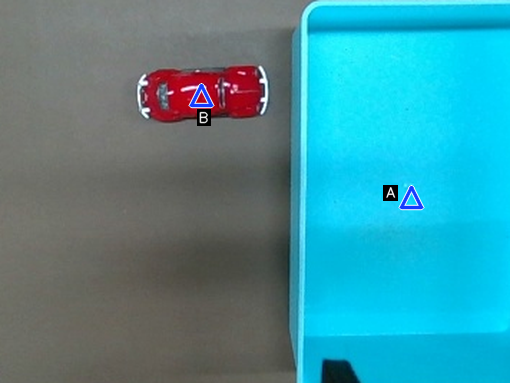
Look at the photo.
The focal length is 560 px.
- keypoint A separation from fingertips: 0.42m.
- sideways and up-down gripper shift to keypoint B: Right 0.02m, up 0.09m.
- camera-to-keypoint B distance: 0.48m.
